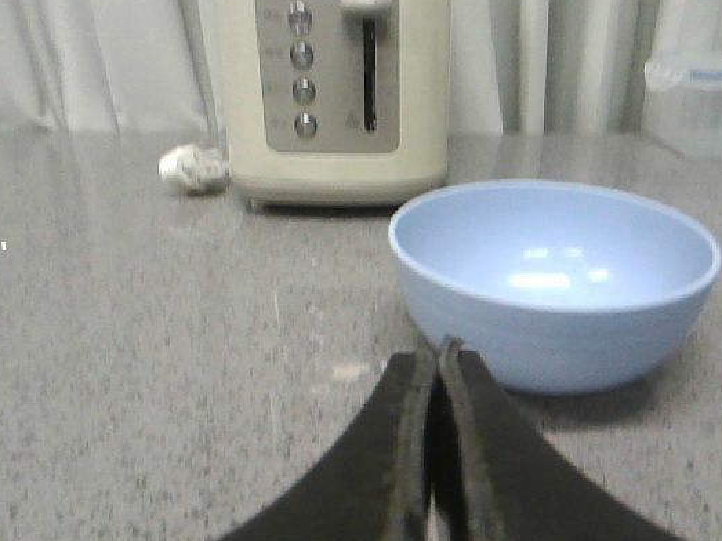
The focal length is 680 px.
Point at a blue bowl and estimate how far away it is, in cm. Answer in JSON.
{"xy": [574, 284], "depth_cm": 33.3}
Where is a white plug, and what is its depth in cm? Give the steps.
Location: (191, 167)
Edge pixels: (193, 145), (193, 192)
Size in the image = 192 - 145 = 47 px
Real size ≈ 3.3 cm
Distance = focal length * real size / size in the image = 680 * 3.3 / 47 = 47.7 cm
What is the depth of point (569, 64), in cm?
68.9
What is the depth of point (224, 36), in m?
0.41
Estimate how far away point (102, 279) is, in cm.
36.4
